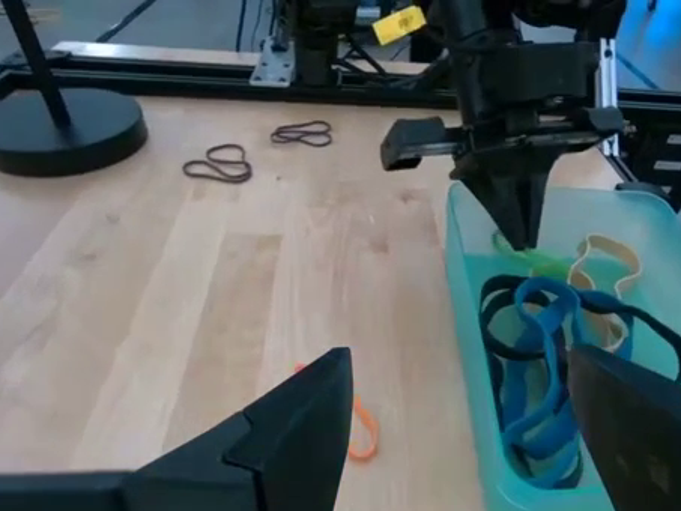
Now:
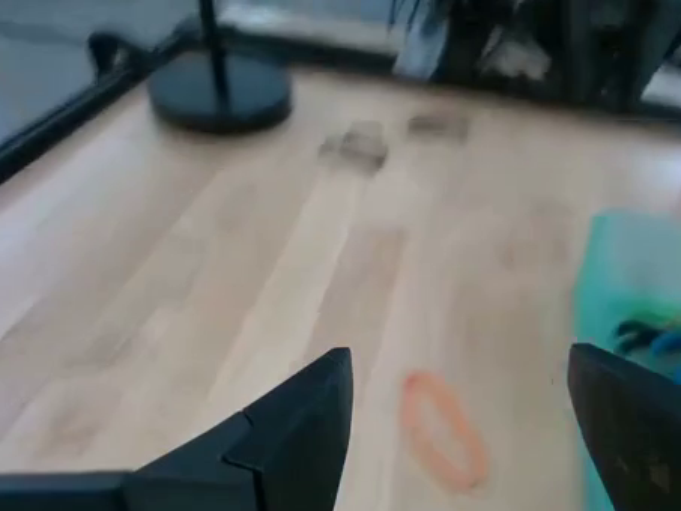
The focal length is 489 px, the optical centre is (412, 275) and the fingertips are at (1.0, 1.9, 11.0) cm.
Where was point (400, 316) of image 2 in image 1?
[282, 313]
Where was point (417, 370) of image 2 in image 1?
[304, 359]
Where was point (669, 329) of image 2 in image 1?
[529, 280]
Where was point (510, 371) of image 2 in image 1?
[394, 346]
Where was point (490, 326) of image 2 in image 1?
[372, 309]
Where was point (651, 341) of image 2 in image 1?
[514, 293]
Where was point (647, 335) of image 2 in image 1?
[507, 288]
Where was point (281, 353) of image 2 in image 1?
[164, 370]
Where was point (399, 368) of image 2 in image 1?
[286, 360]
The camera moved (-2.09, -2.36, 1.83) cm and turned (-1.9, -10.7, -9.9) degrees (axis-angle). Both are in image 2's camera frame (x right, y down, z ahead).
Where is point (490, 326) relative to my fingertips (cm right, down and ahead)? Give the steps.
Same point in image 1: (372, 309)
Lens distortion: small
With the camera's turn undone = (372, 309) rotated by (1.9, 10.7, 9.9) degrees = (459, 293)
Disparity in y = 293 - 326 = -33 px
Pixels from centre = 293 - 275 = 18 px
Depth = (focal length × move down - pixels from centre × move ahead) / disparity = (489 × (-2.36) - 18 × 1.83) / (-33) = (-1154.04 - 32.94) / (-33) = -1186.98 / (-33) = 36.0 cm
Right of the camera = (x - centre x) × depth / focal length = (490 - 412) × 36.0 / 489 = 5.7 cm
Down from the camera = (y - centre y) × depth / focal length = (326 - 275) × 36.0 / 489 = 3.8 cm
From the fingertips = (right, down, depth) - fingertips = (5.7, 3.8, 36.0) - (1.0, 1.9, 11.0) = (4.7, 1.9, 25.0) cm
Would the fingertips close on that exact spot? no
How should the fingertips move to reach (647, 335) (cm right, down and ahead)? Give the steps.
Same point in image 1: (507, 288)
Lens distortion: small
With the camera's turn undone = (507, 288) rotated by (1.9, 10.7, 9.9) degrees = (603, 297)
Disparity in x = 603 - 647 = -44 px
Pixels from centre = 603 - 412 = 191 px
Depth = (focal length × move right - pixels from centre × move ahead) / disparity = (489 × (-2.09) - 191 × 1.83) / (-44) = (-1022.01 - 349.53) / (-44) = -1371.54 / (-44) = 31.2 cm
Right of the camera = (x - centre x) × depth / focal length = (647 - 412) × 31.2 / 489 = 15.0 cm
Down from the camera = (y - centre y) × depth / focal length = (335 - 275) × 31.2 / 489 = 3.8 cm
From the fingertips = (right, down, depth) - fingertips = (15.0, 3.8, 31.2) - (1.0, 1.9, 11.0) = (14.0, 1.9, 20.2) cm
Would the fingertips close on that exact spot? no
